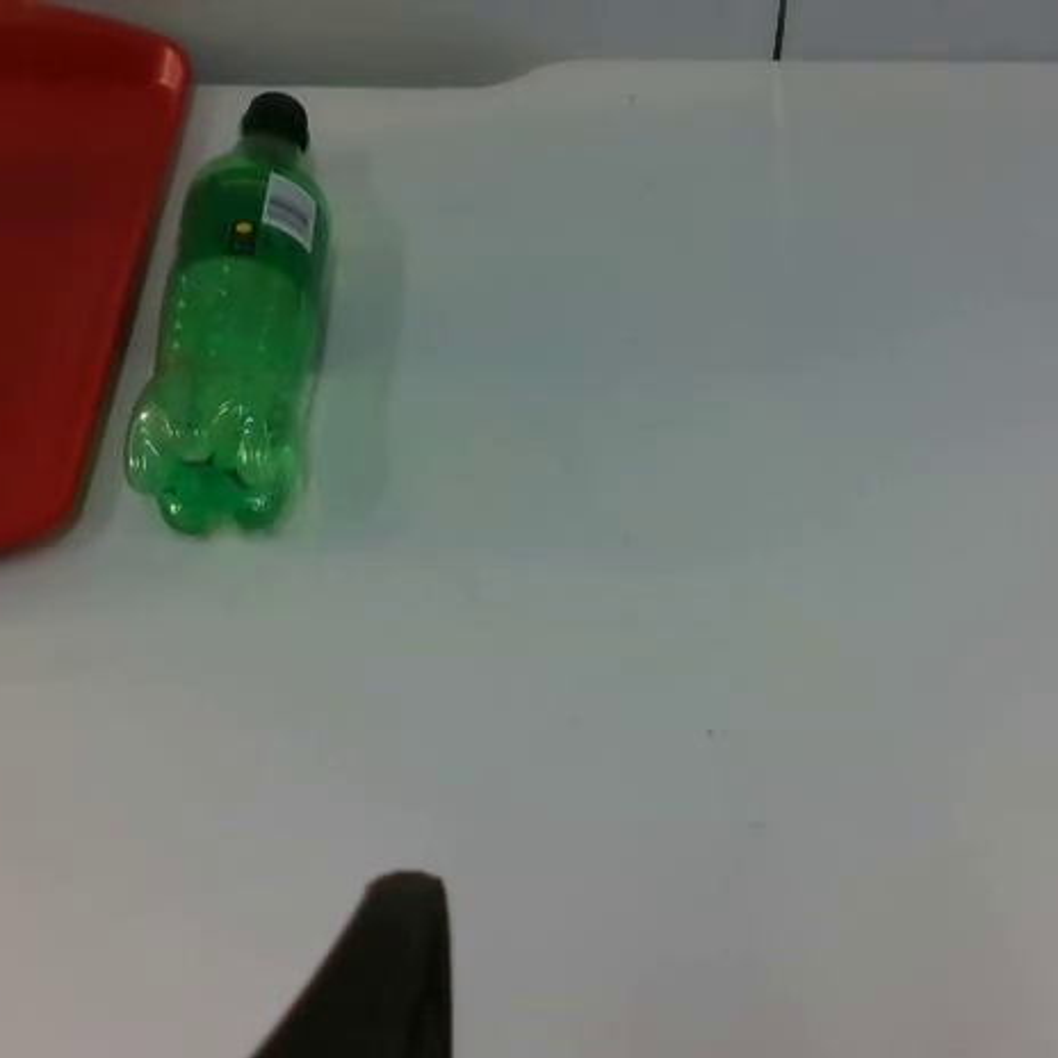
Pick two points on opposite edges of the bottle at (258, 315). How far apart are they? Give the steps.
Physical size ≈ 5.8 cm
Endpoints: (166, 305), (320, 323)
Size in the image = sqrt((320 - 166)^2 + (323 - 305)^2) = 155 px
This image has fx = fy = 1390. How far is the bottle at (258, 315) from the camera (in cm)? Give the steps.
Depth = focal length * physical size / size in the image = 1390 * 5.8 / 155 = 52.0 cm
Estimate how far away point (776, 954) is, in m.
0.402
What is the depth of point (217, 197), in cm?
55.3
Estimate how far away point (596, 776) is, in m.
0.442
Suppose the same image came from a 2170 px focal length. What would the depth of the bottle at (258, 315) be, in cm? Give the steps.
Depth = focal length * physical size / size in the image = 2170 * 5.8 / 155 = 81.2 cm
